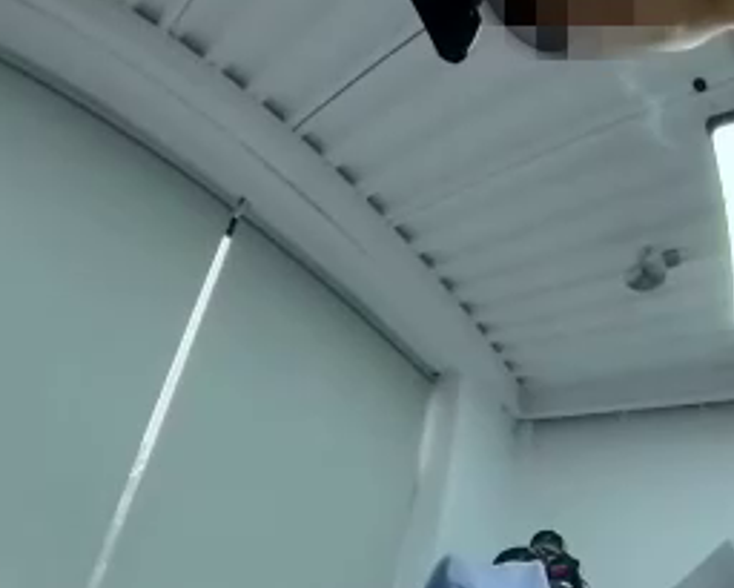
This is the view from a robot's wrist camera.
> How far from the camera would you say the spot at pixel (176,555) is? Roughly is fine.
roughly 56 inches
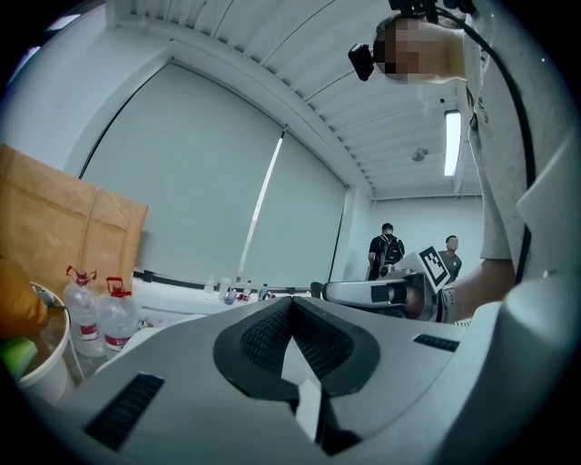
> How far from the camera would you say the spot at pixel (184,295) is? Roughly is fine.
roughly 38 inches
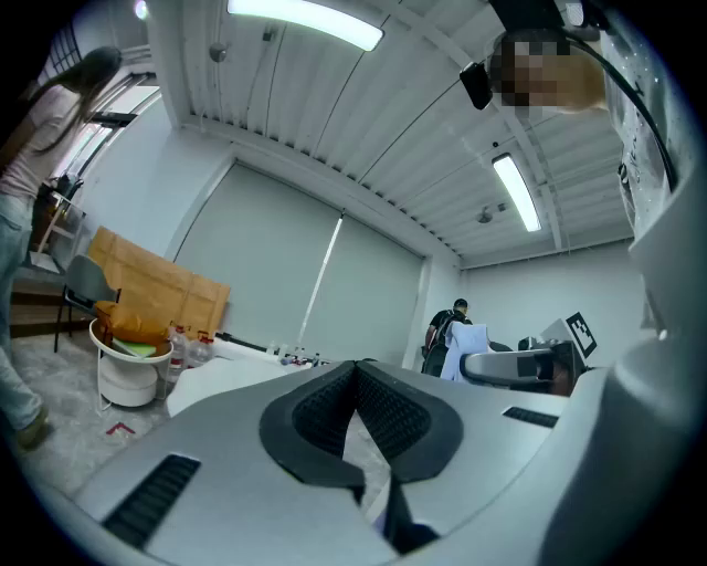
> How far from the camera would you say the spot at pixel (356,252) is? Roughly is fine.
roughly 105 inches
